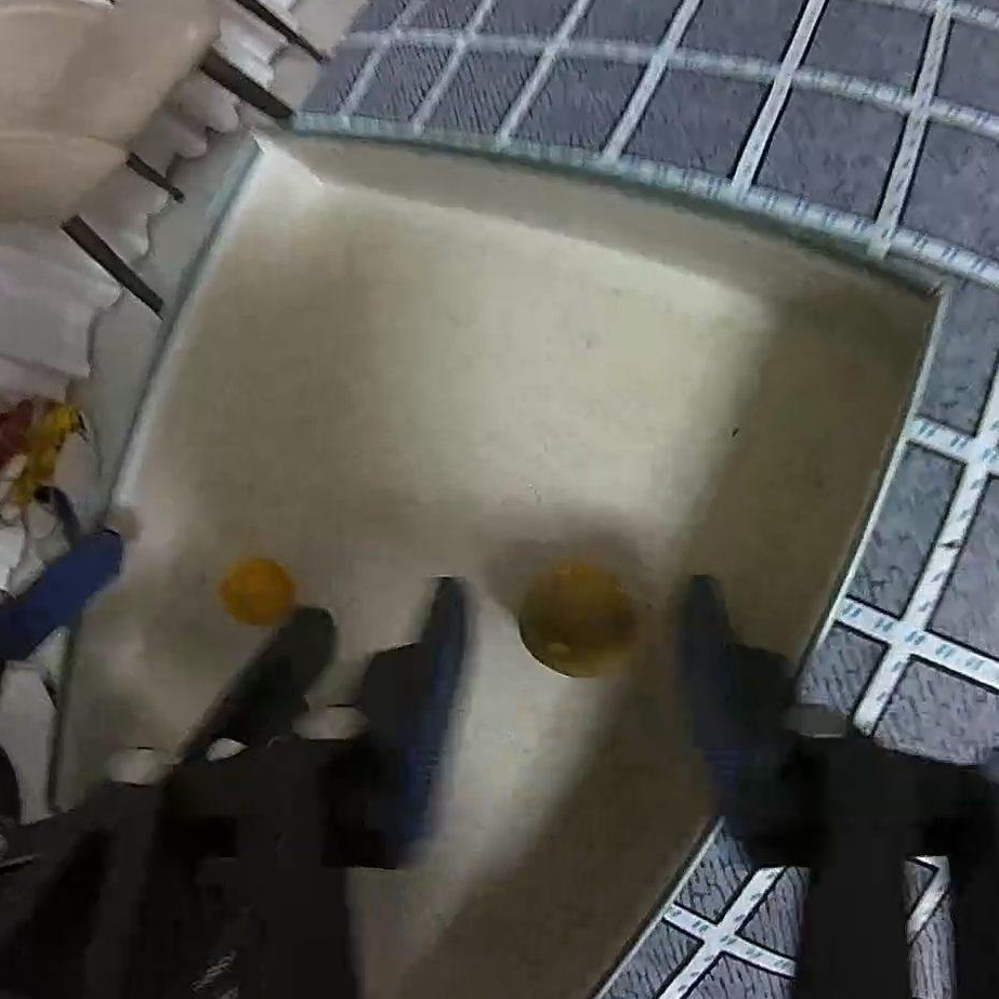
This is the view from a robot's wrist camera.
Input: Looking at the brownish-yellow round fruit, how wide is it?
a) 1.3 centimeters b) 2.7 centimeters c) 0.6 centimeters
Output: b) 2.7 centimeters
Input: Where along the depth axis is the grey checked tablecloth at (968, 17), counting from the camera?
a) 29.9 centimeters b) 14.1 centimeters c) 6.7 centimeters d) 3.1 centimeters
Output: b) 14.1 centimeters
Input: Please tell me the depth of the brownish-yellow round fruit as seen from the camera.
a) 13.5 centimeters b) 23.8 centimeters
Output: a) 13.5 centimeters
